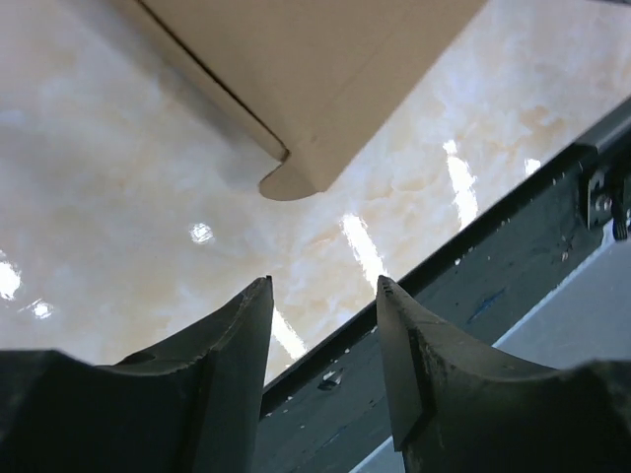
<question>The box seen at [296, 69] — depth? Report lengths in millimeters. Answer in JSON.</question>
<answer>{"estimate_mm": 134}</answer>
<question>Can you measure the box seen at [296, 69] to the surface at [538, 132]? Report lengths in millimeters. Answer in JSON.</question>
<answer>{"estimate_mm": 202}</answer>
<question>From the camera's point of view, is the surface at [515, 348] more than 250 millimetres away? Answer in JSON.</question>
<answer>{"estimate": true}</answer>
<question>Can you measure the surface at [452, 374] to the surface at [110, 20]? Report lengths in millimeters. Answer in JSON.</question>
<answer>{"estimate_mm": 148}</answer>
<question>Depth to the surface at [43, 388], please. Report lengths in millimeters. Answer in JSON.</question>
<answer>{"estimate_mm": 38}</answer>
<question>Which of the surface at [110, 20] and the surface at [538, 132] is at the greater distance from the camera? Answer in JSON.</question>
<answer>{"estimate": "surface at [538, 132]"}</answer>
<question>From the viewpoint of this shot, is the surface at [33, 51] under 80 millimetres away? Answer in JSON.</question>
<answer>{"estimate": false}</answer>
